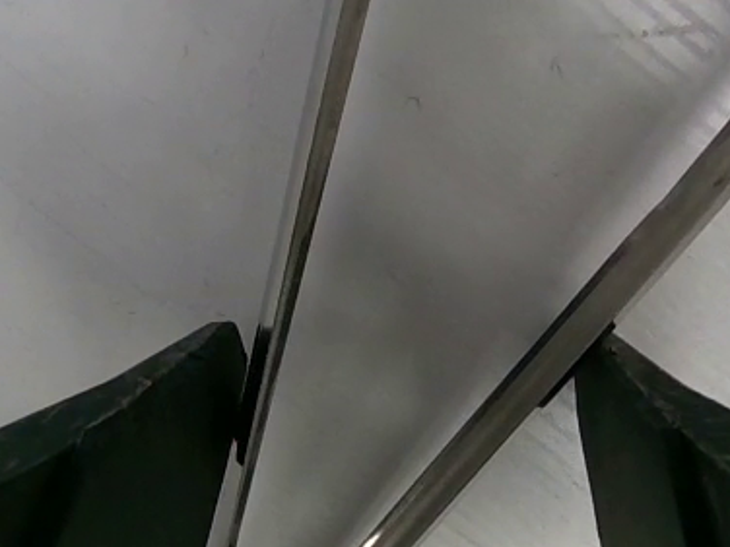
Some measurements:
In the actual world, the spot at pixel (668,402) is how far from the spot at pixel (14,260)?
approx 0.13m
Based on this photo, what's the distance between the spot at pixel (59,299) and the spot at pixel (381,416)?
Looks like 0.07m.
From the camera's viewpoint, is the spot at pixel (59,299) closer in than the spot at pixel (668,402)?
no
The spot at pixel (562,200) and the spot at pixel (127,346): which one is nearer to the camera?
The spot at pixel (562,200) is closer to the camera.
